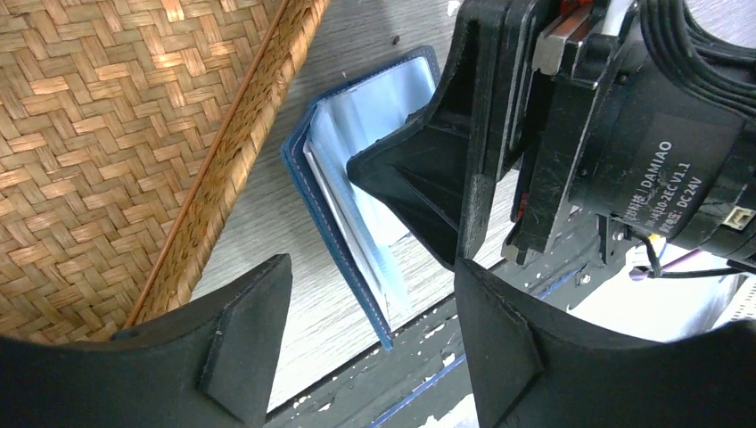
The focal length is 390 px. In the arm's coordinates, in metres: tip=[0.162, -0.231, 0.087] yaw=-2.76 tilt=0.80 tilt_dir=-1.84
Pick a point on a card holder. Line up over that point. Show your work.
Card holder: at (353, 115)
Spot straight below the gripper: (297, 218)
Offset right in the picture ≈ 0.031 m
Offset up in the picture ≈ 0.055 m
Picture right, in the arm's axes = (cos(yaw), sin(yaw)) = (cos(-2.76), sin(-2.76)) = (-0.928, -0.372)
Picture up, in the arm's axes = (-sin(yaw), cos(yaw)) = (0.372, -0.928)
Move = offset right × picture right + offset up × picture up = 0.031 × (-0.928, -0.372) + 0.055 × (0.372, -0.928) = (-0.008, -0.063) m
New position = tip + move = (0.162, -0.231) + (-0.008, -0.063) = (0.154, -0.294) m
Length of the move = √((-0.008)² + (-0.063)²) = 0.064 m
Lined up before moving (within 0.02 m)? 0.064 ≥ 0.02, so no
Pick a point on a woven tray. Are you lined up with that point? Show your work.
Woven tray: at (145, 80)
Spot straight below the gripper: (297, 218)
Offset right in the picture ≈ -0.064 m
Offset up in the picture ≈ 0.069 m
Picture right, in the arm's axes = (cos(yaw), sin(yaw)) = (cos(-2.76), sin(-2.76)) = (-0.928, -0.372)
Picture up, in the arm's axes = (-sin(yaw), cos(yaw)) = (0.372, -0.928)
Move = offset right × picture right + offset up × picture up = -0.064 × (-0.928, -0.372) + 0.069 × (0.372, -0.928) = (0.085, -0.040) m
New position = tip + move = (0.162, -0.231) + (0.085, -0.040) = (0.247, -0.271) m
Length of the move = √(0.085² + (-0.040)²) = 0.094 m
Lined up (within 0.02 m)? 0.094 ≥ 0.02, so no
